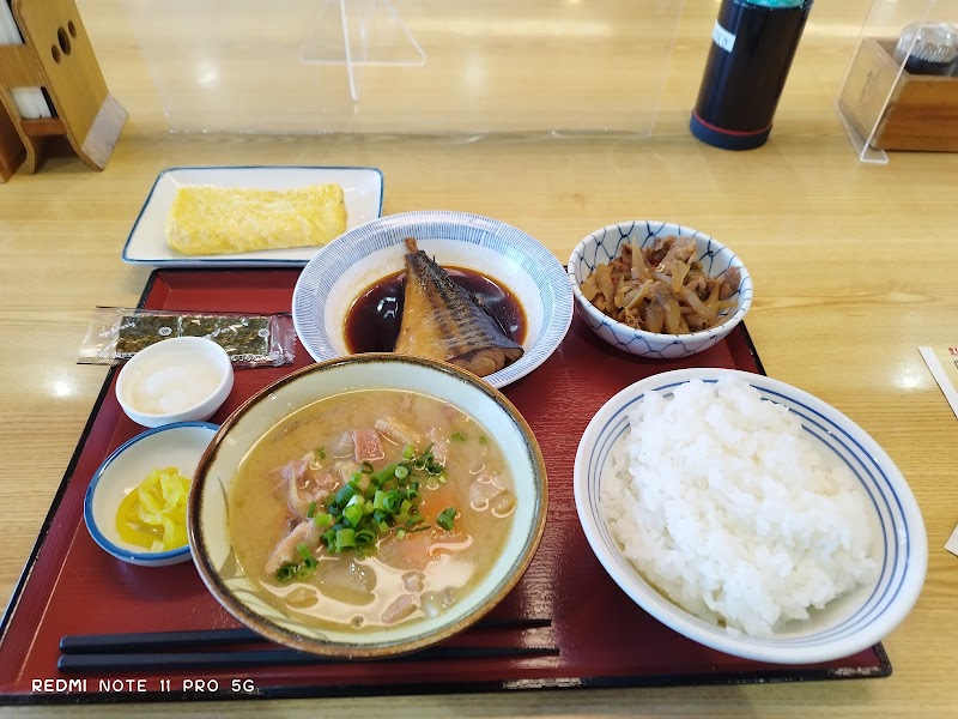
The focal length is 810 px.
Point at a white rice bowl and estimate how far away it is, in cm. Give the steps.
Location: (749, 517)
Edges: (583, 433), (916, 598)
Span in pixels = sqrt((916 - 583)**2 + (598 - 433)**2) = 372 px
True span ~ 16.2 cm
Distance = focal length * true span / span in pixels = 810 * 16.2 / 372 = 35.3 cm
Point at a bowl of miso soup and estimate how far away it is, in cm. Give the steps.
Location: (368, 505)
Edges: (192, 544), (544, 469)
Span in pixels = sqrt((544 - 192)**2 + (544 - 469)**2) = 360 px
True span ~ 15.5 cm
Distance = focal length * true span / span in pixels = 810 * 15.5 / 360 = 34.9 cm
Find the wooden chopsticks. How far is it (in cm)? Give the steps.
Location: (244, 658)
Edges: (61, 654), (557, 647)
Span in pixels = sqrt((557 - 61)**2 + (654 - 647)**2) = 496 px
True span ~ 21.3 cm
Distance = focal length * true span / span in pixels = 810 * 21.3 / 496 = 34.8 cm
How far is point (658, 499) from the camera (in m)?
0.365
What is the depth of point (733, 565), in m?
0.338
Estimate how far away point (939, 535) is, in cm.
41.6
